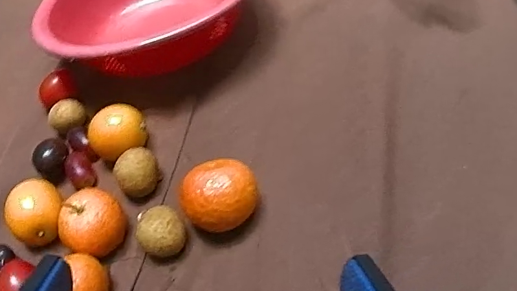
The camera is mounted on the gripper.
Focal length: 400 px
In a swap of the red tomato at x=60, y=85 and the orange at x=219, y=194, is the red tomato at x=60, y=85's trip across the image toward the right or left?
Answer:
Right
Looking through the camera, which side of the red tomato at x=60, y=85 does the orange at x=219, y=194 sit on, right or left?
Answer:
Right
If the orange at x=219, y=194 and the red tomato at x=60, y=85 swapped places, would the orange at x=219, y=194 end up farther from the camera than it is now?
Answer:
Yes
